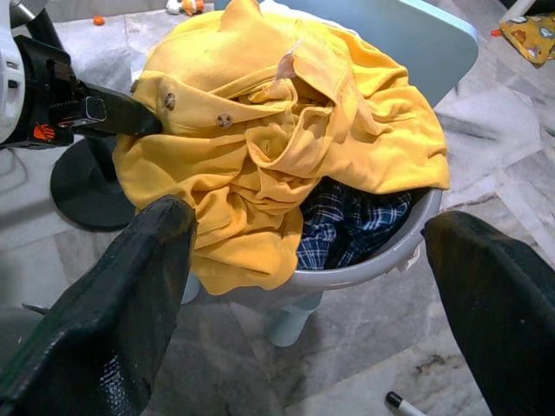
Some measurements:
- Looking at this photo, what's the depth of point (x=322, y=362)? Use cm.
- 85.3 centimeters from the camera.
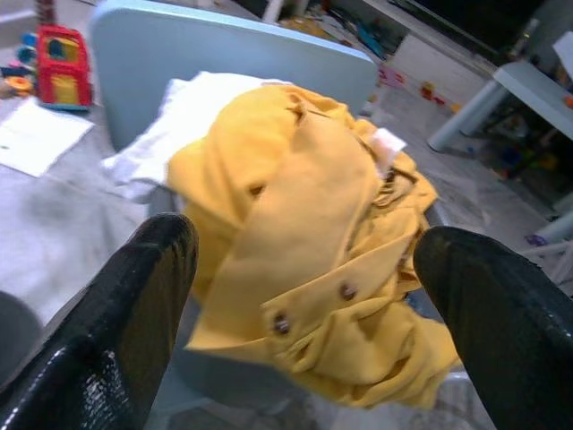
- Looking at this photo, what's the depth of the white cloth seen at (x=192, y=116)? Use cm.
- 32.3 centimeters from the camera.
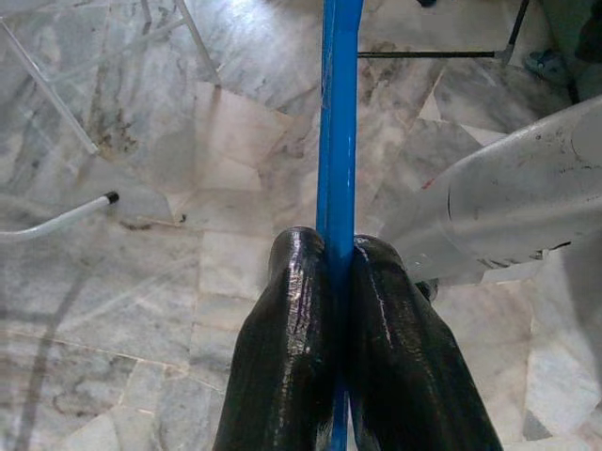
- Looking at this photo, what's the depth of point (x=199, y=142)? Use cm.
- 102.6 centimeters from the camera.
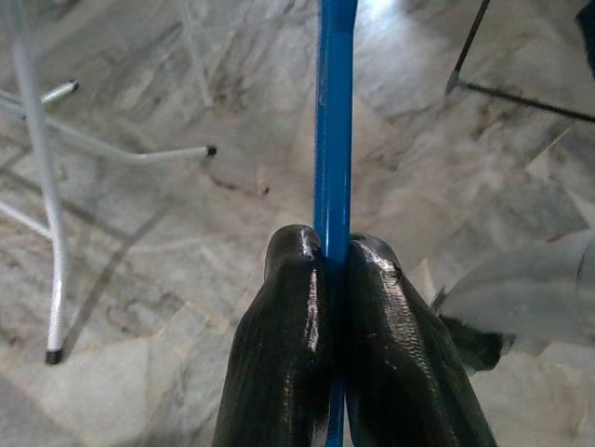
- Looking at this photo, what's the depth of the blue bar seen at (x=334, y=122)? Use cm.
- 8.1 centimeters from the camera.
